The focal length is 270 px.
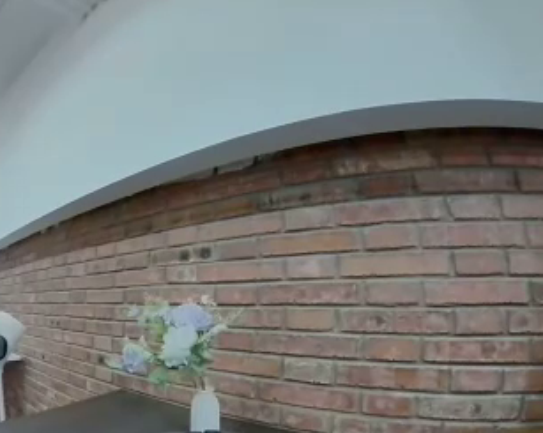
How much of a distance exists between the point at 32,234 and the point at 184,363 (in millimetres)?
1353

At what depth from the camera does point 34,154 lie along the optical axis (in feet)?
3.336

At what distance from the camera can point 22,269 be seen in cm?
106.4

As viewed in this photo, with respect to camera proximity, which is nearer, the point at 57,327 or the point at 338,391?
the point at 338,391

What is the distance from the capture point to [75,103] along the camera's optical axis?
95.6 centimetres

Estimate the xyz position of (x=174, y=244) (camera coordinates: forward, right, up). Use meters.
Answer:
(0.744, -0.280, -0.074)

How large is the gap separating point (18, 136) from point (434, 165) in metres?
1.957

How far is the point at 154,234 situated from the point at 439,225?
0.747 meters

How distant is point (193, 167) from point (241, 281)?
0.329m

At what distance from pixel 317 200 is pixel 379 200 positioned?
13.6 centimetres

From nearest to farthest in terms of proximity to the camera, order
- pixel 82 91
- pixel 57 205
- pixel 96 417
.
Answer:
pixel 96 417 < pixel 57 205 < pixel 82 91

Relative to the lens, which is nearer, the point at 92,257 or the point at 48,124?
the point at 92,257

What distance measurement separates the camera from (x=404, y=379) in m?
0.470

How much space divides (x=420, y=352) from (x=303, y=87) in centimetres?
58.6

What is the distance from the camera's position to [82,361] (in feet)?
2.419

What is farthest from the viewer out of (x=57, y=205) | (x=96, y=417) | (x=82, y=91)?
(x=82, y=91)

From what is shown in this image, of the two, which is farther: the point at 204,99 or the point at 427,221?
the point at 204,99

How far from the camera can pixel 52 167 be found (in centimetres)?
90.4

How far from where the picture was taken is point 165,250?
0.749m

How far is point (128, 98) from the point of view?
80.0 centimetres

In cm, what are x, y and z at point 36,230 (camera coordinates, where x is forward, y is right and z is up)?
(98.8, -111.0, 0.7)

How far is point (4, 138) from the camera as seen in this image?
1346 mm

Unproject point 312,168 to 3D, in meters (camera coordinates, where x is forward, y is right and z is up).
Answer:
(0.677, 0.098, 0.115)
